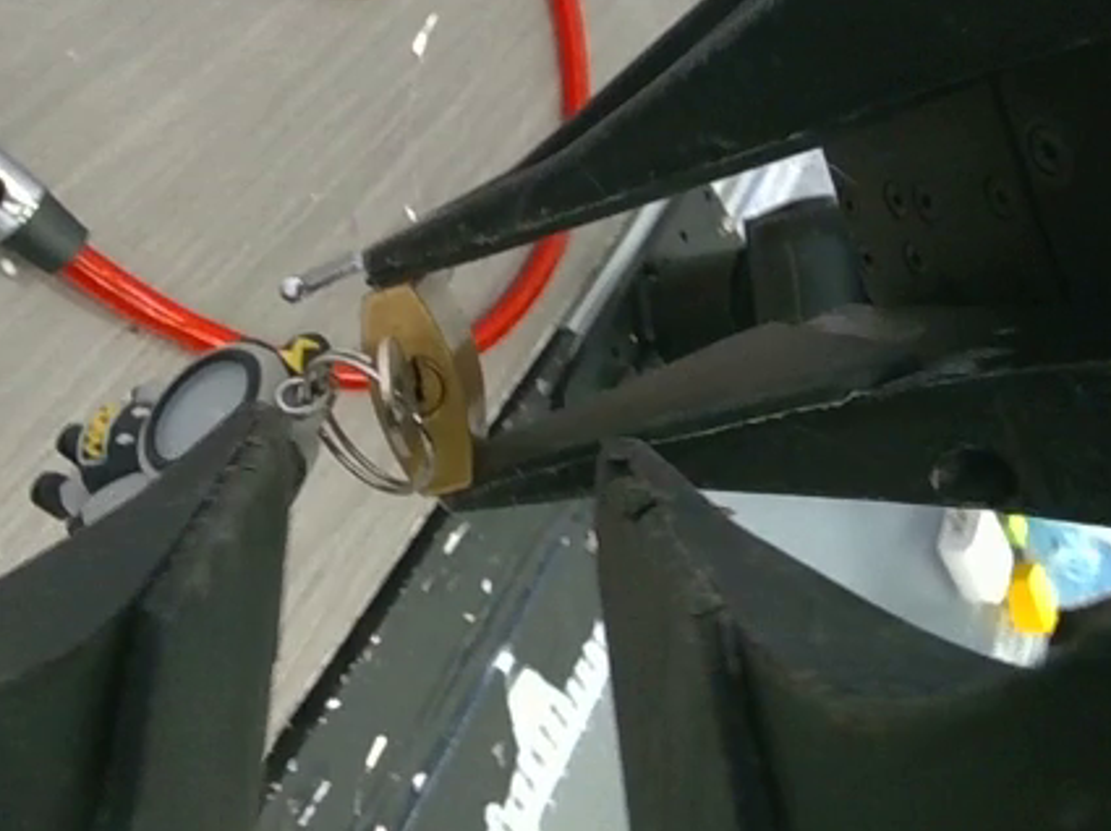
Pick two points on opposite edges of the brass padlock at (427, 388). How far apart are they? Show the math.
Real span ≈ 2.9 cm
Opposite edges: (402, 286), (453, 489)
Span in pixels = √((453 - 402)² + (489 - 286)²) = 209 px
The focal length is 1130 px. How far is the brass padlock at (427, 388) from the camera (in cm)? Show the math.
Distance = focal length × real span / span in pixels = 1130 × 2.9 / 209 = 15.7 cm
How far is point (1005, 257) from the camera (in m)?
0.150
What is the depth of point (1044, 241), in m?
0.142
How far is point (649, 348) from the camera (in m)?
0.599
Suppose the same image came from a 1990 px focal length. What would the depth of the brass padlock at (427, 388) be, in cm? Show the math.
Distance = focal length × real span / span in pixels = 1990 × 2.9 / 209 = 27.6 cm
